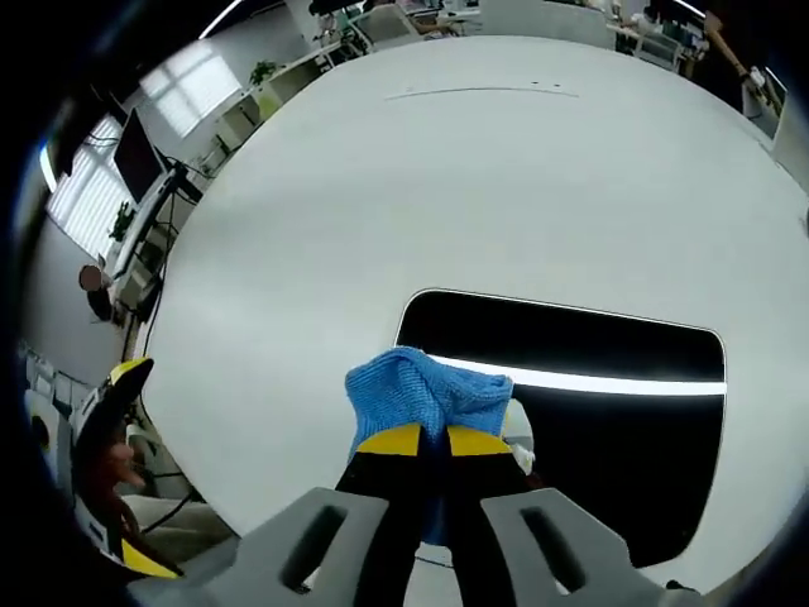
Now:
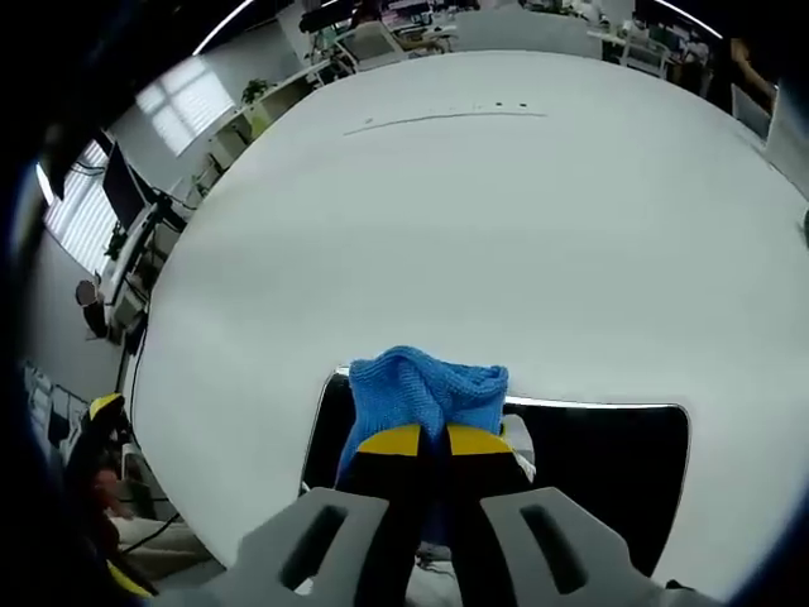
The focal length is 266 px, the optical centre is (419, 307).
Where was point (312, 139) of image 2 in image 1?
[339, 107]
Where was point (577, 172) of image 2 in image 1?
[596, 141]
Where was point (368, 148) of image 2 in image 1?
[402, 112]
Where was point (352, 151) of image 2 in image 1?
[385, 114]
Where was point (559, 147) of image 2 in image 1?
[579, 120]
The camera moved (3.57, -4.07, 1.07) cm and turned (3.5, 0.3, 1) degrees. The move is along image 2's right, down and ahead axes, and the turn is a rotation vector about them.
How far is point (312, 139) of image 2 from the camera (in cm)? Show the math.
In image 1: (339, 107)
Lens distortion: too large to triangulate
Depth ≈ 37.0 cm
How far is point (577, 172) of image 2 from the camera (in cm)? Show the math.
In image 1: (596, 141)
Lens distortion: too large to triangulate
Depth ≈ 19.1 cm
